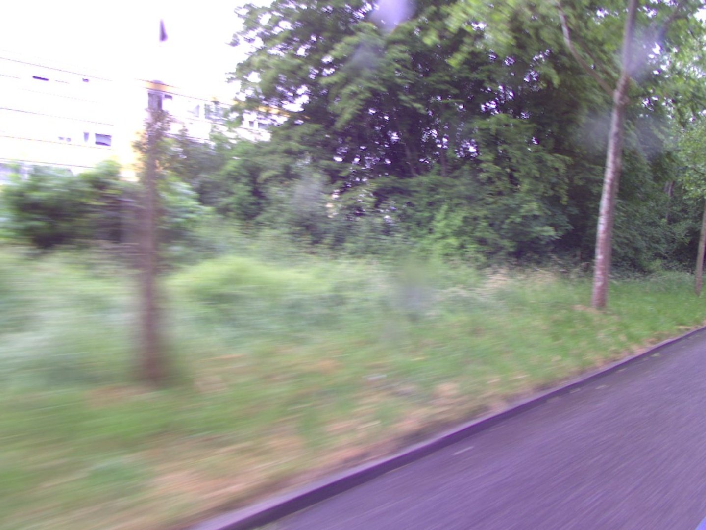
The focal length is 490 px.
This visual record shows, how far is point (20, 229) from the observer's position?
9.76m

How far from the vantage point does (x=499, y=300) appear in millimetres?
10917

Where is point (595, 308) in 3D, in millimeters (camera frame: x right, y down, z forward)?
(5283, 917, 10706)

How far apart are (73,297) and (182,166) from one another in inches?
513

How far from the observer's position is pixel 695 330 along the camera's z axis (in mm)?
10633

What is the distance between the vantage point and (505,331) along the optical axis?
807cm

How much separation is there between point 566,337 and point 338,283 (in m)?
3.92

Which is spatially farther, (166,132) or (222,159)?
(222,159)

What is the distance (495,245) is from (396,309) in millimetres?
8877

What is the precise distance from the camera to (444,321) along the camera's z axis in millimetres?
8838

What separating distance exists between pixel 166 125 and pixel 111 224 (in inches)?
306

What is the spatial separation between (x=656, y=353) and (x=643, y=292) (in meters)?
9.65

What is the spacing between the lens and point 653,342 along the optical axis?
878 cm

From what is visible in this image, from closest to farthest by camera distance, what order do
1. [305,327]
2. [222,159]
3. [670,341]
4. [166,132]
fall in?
[166,132] → [305,327] → [670,341] → [222,159]

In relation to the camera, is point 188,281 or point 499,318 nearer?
point 188,281

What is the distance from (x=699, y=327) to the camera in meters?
11.0

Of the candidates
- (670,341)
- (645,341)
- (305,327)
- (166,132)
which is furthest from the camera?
(670,341)

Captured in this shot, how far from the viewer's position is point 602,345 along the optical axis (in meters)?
7.75

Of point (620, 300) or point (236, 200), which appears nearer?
point (620, 300)

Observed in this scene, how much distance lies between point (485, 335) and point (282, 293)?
319 centimetres

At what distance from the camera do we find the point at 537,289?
38.2 ft

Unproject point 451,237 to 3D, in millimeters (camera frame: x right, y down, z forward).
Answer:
(3083, -838, 15222)

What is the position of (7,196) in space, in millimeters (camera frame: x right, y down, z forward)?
(-6916, -1322, 9617)
